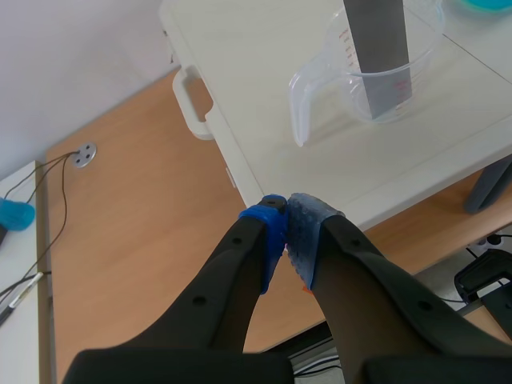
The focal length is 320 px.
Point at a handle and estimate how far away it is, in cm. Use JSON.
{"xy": [317, 74], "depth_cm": 26.9}
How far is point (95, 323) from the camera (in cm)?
57.2
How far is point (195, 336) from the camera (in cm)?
6.0
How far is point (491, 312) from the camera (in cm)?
38.5
